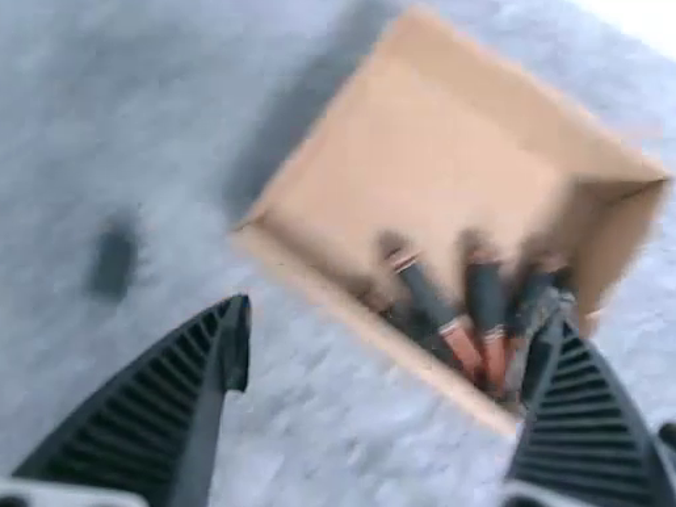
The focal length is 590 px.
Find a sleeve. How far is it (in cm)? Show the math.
Pixel: (112, 259)
Endpoints: (103, 298), (128, 215)
Size in pixels = √((128 − 103)² + (298 − 215)²) = 87 px
True size ≈ 4.3 cm
Distance from the camera = focal length × true size / size in pixels = 590 × 4.3 / 87 = 29.2 cm
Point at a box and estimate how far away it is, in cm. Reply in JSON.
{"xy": [443, 150], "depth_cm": 32.6}
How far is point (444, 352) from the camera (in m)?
0.289
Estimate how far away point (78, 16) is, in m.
0.331
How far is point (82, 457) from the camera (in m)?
0.080
